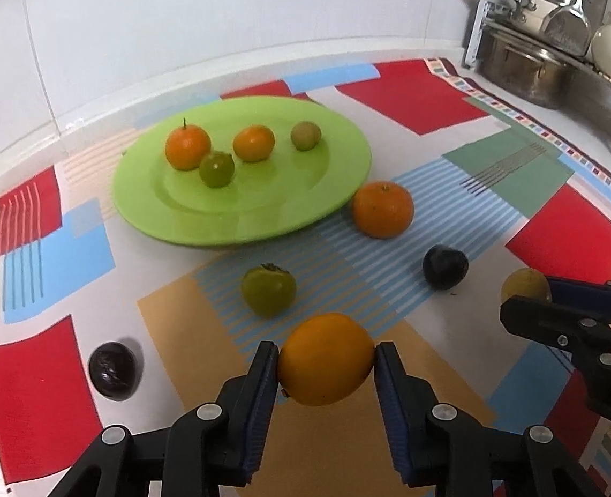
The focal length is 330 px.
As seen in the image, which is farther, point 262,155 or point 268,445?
point 262,155

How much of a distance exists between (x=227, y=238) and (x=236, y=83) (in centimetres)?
25.2

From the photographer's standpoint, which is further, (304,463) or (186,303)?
(186,303)

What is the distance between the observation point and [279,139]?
296mm

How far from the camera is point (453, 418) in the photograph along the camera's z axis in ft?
0.222

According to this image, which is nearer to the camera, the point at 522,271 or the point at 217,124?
the point at 522,271

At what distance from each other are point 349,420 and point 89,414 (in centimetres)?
14.1

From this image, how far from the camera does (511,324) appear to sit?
0.424ft

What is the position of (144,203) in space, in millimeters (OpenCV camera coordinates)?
(-120, -34, 223)

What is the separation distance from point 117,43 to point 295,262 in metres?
0.296

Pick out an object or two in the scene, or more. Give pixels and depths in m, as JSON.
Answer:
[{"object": "orange", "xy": [326, 359], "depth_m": 0.101}, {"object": "green plate", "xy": [319, 204], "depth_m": 0.218}]

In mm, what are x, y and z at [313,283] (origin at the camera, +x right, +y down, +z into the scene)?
(5, 21, 195)

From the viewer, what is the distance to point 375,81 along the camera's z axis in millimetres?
421

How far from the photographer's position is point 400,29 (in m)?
0.442

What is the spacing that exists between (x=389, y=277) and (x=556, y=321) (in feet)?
0.354

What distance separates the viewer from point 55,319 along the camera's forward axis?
0.172 m

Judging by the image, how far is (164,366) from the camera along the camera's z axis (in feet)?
0.518

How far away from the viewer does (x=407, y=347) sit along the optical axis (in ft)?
0.548
